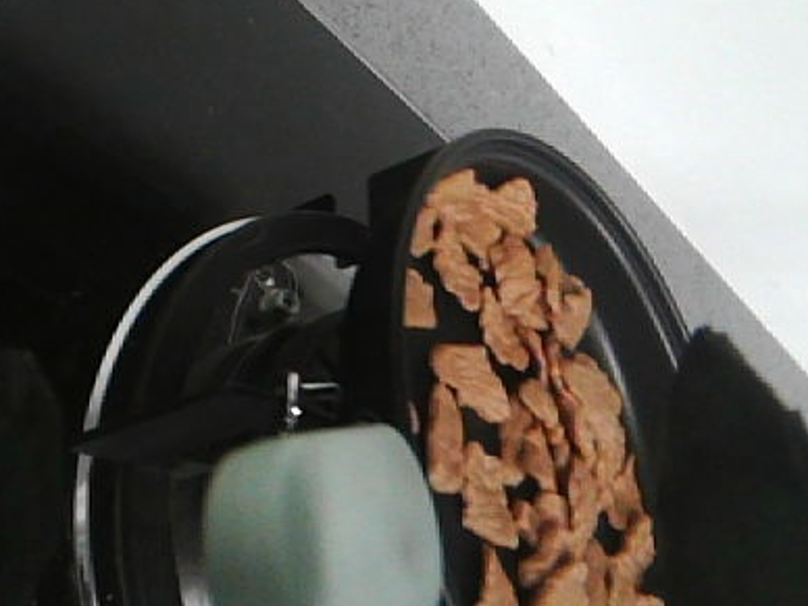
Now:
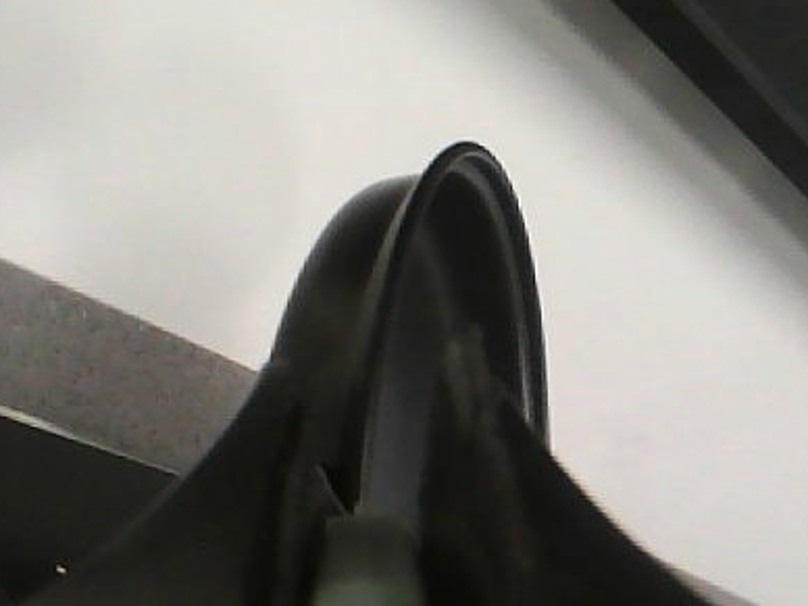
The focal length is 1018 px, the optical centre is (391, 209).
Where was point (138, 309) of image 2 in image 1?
[580, 105]
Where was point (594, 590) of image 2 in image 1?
on the gripper
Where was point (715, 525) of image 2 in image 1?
out of view
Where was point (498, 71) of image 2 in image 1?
out of view
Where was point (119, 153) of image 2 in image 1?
out of view
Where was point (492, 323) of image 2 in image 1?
out of view
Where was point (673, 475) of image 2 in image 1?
out of view
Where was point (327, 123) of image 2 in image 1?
out of view
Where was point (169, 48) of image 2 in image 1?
out of view
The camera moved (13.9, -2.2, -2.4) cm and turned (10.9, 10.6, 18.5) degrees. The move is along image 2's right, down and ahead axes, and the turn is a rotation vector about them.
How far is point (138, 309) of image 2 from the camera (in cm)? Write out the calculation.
Match in image 1: (580, 105)
Lens distortion: small
Without the rotation = (580, 105) rotated by (-10.9, -10.6, -18.5) degrees = (381, 273)
Shift in x = 381 − 138 = 243 px
Pixels from centre = 381 − 391 = -10 px
Depth = (focal length × move right − pixels from centre × move ahead) ÷ shift = (1018 × 13.9 − (-10) × (-2.4)) ÷ 243 = (14150.2 − 24) ÷ 243 = 14126.2 ÷ 243 = 58.1 cm
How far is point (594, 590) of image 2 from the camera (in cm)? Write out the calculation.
Match in image 1: it moves with the camera, so can't triangulate
Depth ≈ 7.4 cm
